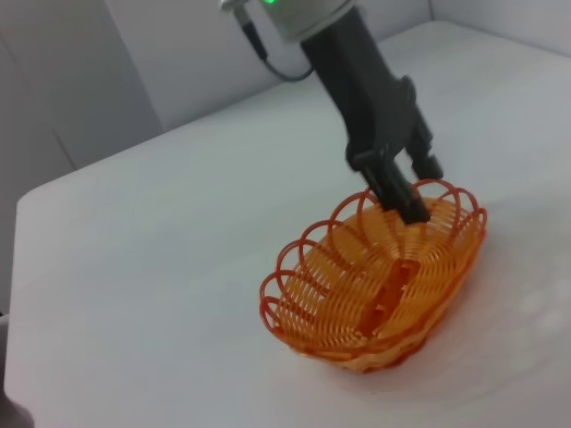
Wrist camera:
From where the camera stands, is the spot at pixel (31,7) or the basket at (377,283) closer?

the basket at (377,283)

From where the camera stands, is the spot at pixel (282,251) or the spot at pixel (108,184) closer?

the spot at pixel (282,251)

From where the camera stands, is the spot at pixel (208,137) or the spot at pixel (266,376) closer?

the spot at pixel (266,376)

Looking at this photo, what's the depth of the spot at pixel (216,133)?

85.9 cm

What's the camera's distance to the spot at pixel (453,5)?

90.1 cm

